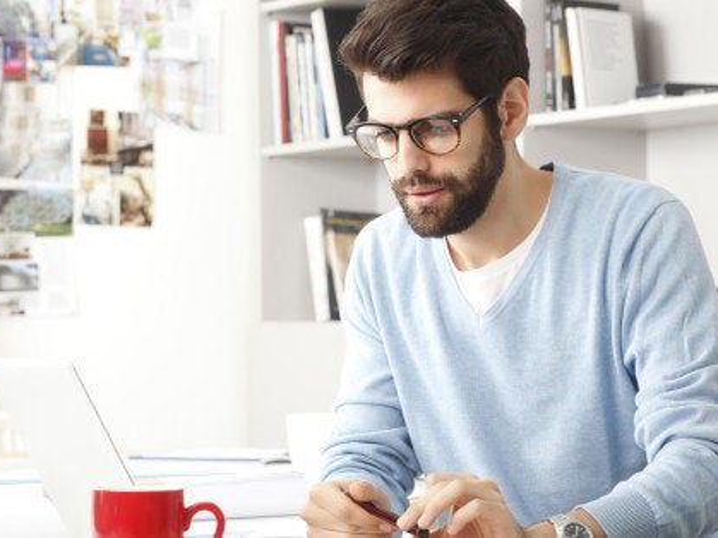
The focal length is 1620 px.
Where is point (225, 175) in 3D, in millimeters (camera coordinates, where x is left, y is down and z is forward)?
(338, -236, 4094)

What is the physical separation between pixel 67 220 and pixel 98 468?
7.55ft

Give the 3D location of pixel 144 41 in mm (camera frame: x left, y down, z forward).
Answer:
(521, -552, 3942)

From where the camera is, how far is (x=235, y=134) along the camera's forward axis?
4113 mm

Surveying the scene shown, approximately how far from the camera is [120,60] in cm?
390

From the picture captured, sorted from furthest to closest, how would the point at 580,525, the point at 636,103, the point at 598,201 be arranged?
1. the point at 636,103
2. the point at 598,201
3. the point at 580,525

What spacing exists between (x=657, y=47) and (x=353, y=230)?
3.03 feet

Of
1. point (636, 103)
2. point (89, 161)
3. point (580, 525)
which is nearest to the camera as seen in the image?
point (580, 525)

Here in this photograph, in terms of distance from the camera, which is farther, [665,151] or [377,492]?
[665,151]

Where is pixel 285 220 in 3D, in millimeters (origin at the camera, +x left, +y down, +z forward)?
(187, -124, 4104)

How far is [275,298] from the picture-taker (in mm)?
4085

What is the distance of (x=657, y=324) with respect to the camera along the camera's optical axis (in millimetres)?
1654

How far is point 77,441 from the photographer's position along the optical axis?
154 cm

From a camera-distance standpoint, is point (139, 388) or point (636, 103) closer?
point (636, 103)

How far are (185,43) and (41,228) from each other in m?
0.62

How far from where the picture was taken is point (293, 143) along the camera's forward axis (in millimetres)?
4002

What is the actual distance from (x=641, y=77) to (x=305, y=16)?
945mm

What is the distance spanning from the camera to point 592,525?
1.47 meters

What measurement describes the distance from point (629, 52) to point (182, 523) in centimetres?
229

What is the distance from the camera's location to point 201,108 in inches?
160

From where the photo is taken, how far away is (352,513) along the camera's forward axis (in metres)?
1.54

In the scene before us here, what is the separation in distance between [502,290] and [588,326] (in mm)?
124
